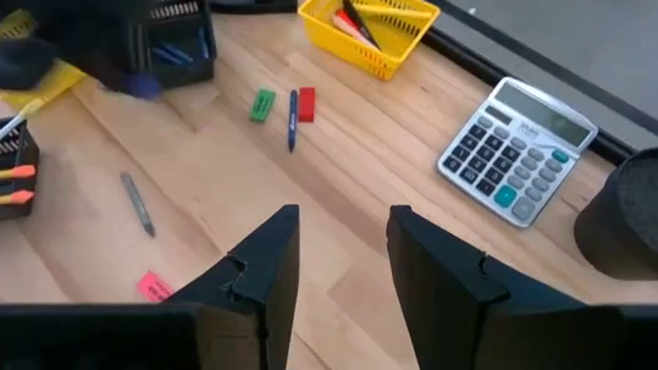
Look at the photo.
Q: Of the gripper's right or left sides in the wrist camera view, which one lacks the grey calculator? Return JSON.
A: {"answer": "left"}
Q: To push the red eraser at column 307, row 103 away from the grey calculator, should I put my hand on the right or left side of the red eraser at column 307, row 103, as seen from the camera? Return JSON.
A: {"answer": "right"}
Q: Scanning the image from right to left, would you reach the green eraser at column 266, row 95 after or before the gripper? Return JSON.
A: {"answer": "after"}
